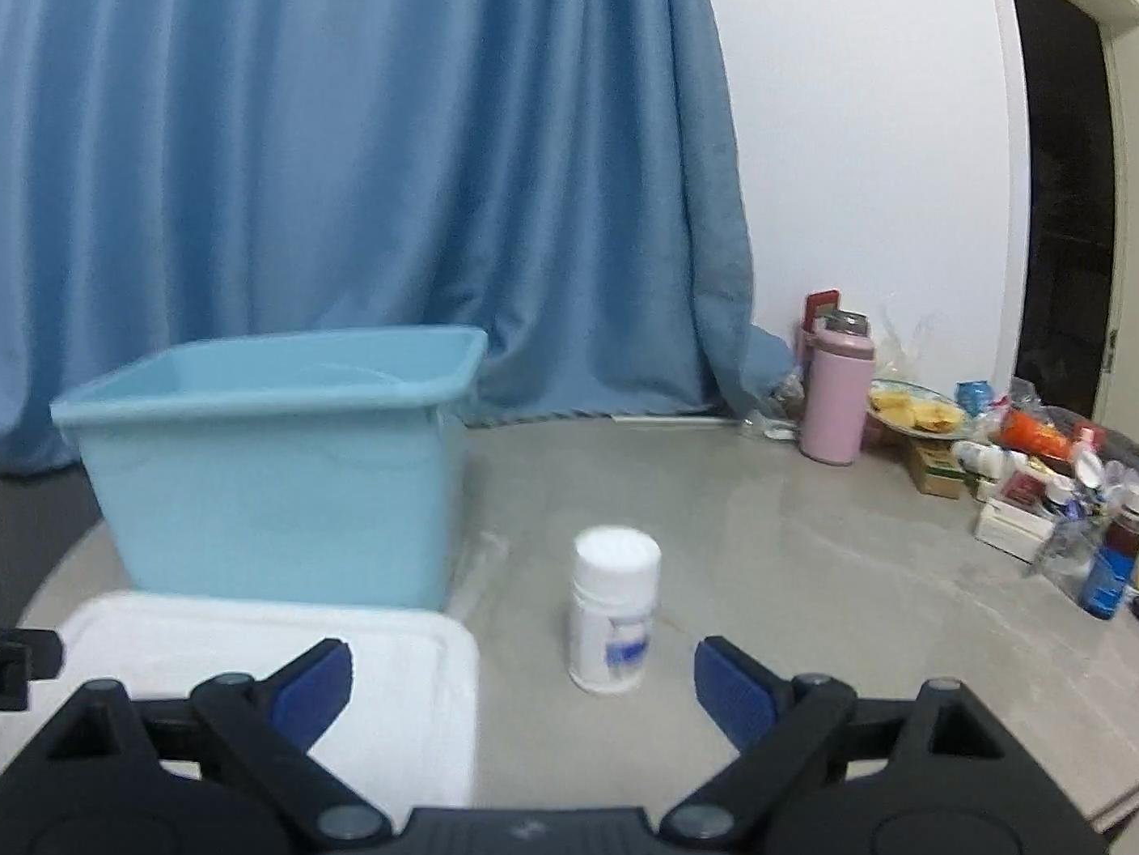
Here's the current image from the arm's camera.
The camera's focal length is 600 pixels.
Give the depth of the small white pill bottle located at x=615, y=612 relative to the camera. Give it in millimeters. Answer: 319 mm
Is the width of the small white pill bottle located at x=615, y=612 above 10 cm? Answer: no
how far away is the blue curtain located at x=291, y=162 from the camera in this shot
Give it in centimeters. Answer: 68.9 cm
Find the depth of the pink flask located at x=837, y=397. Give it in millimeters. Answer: 662 mm
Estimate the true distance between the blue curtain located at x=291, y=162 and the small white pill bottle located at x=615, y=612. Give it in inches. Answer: 29.3 in
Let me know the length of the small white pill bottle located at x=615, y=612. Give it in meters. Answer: 0.100 m
